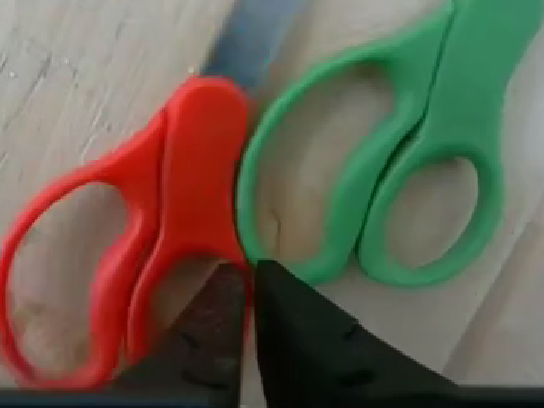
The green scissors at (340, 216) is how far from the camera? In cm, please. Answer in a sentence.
Looking through the camera, the green scissors at (340, 216) is about 10.7 centimeters away.
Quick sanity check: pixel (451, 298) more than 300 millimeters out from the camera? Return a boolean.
False
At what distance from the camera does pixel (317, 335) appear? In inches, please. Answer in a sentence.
The z-distance from the camera to pixel (317, 335) is 2.9 inches.
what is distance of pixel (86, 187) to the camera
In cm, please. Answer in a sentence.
In this image, the depth of pixel (86, 187) is roughly 9.9 centimeters.
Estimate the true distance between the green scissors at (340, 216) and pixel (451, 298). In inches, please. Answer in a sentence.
The distance from the green scissors at (340, 216) to pixel (451, 298) is 1.4 inches.
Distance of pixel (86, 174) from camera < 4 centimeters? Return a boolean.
False
